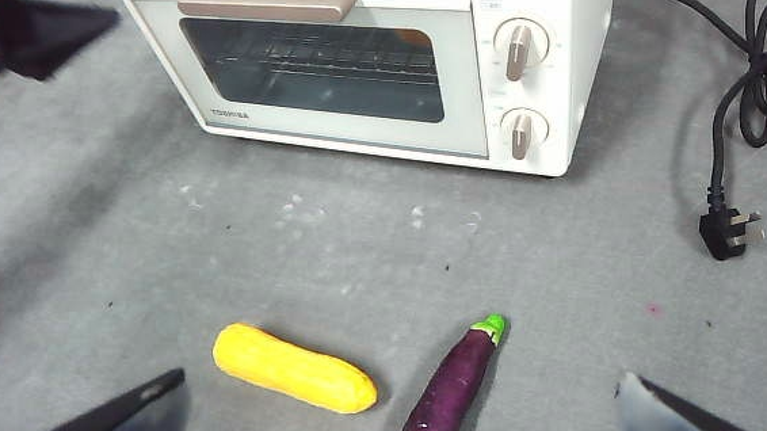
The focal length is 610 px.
### Not the length, the width: how wide is the bumpy yellow corn cob?
3.5 cm.

### Next: the dark purple vegetable or the cream-white oven, which is closer to the camera?
The dark purple vegetable.

### How far away from the viewer does the bumpy yellow corn cob sit?
43.1 cm.

